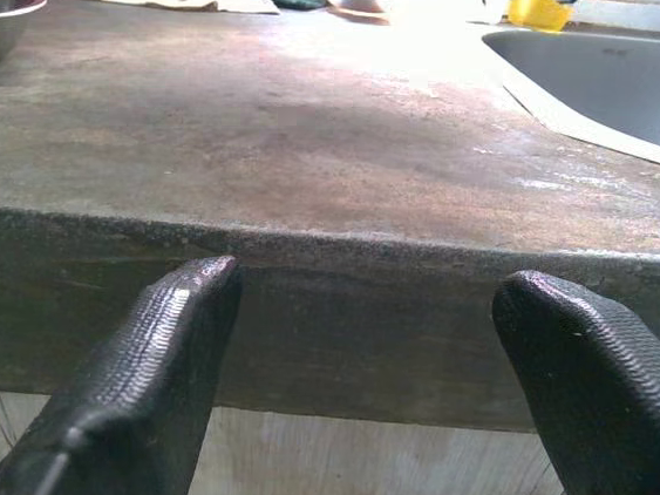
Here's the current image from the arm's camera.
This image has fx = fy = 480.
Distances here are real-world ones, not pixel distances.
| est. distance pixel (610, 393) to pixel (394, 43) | 37.9 centimeters |
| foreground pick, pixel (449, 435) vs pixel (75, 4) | pixel (449, 435) |
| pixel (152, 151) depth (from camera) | 16.4 centimeters |
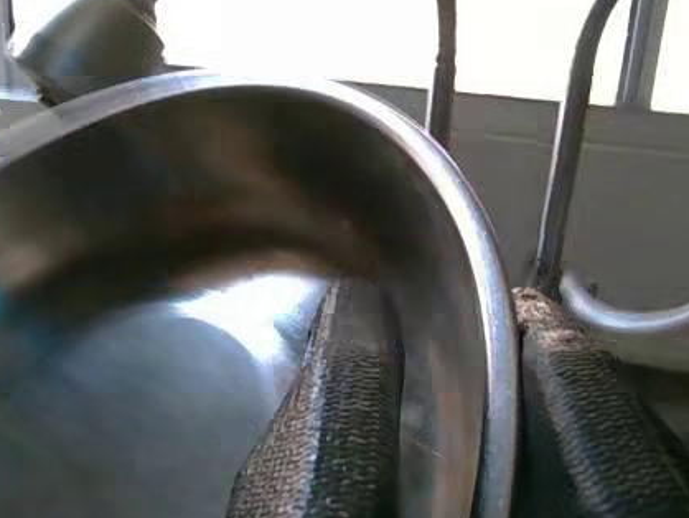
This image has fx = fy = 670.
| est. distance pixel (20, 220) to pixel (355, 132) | 9.8 centimeters |
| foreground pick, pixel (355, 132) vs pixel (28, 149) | pixel (355, 132) |
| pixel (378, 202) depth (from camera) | 13.1 centimeters |
